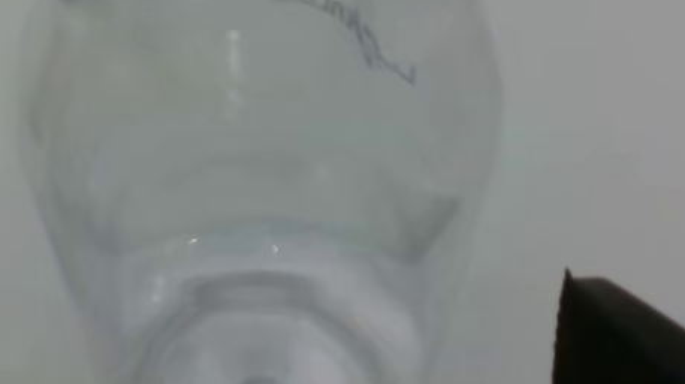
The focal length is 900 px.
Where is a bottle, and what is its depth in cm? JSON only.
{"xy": [250, 163], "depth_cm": 23.7}
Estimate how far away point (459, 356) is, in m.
0.199
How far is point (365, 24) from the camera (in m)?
0.271
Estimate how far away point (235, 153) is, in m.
0.240
